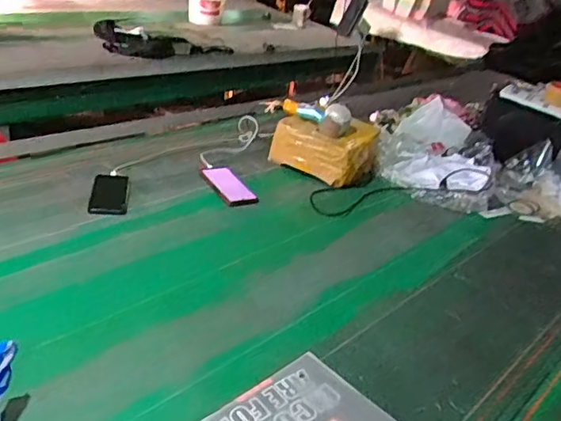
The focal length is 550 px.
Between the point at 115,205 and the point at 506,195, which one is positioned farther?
the point at 506,195

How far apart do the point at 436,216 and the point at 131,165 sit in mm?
751

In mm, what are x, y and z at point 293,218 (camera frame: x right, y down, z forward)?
(30, 17, 1286)

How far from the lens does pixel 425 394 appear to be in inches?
32.85

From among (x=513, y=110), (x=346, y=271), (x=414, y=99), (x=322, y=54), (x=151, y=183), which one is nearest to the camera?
(x=346, y=271)

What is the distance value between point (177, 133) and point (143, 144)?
4.69 inches

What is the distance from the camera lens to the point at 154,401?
0.768 meters

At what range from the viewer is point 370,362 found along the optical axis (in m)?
0.877

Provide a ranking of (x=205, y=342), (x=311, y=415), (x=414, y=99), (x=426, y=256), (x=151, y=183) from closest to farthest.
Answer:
(x=311, y=415) < (x=205, y=342) < (x=426, y=256) < (x=151, y=183) < (x=414, y=99)

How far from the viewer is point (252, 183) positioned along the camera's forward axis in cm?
138.9

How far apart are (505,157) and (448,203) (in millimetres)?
377

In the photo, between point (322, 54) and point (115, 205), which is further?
point (322, 54)

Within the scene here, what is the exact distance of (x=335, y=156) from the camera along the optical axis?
1.386 metres

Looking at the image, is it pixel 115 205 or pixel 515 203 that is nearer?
pixel 115 205

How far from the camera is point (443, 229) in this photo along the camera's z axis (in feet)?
4.303

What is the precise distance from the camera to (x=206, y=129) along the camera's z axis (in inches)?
62.64

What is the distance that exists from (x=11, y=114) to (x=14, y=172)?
0.848 metres

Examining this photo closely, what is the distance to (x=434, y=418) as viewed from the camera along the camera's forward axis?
0.817 meters

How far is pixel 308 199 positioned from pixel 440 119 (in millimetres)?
637

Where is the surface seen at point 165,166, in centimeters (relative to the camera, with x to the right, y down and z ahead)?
(-28.8, -11.0, 138.5)

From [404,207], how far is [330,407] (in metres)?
0.755

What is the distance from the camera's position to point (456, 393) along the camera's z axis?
837 mm

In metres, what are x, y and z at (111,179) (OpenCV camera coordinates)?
(-0.392, -0.073, 1.285)
